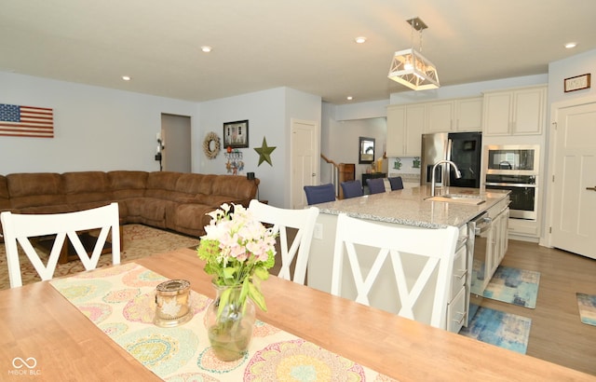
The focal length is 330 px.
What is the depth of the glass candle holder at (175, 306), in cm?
94.5
